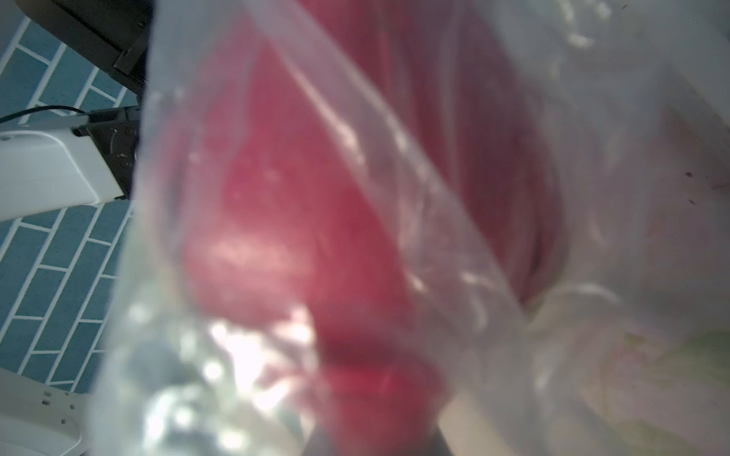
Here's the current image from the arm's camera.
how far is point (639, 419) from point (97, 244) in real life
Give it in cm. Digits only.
79.5
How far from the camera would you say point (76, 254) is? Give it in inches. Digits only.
19.6
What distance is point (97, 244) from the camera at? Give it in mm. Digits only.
505
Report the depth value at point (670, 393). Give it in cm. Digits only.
16.3
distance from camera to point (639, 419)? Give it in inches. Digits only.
6.6
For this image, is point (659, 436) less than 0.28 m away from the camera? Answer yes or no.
yes
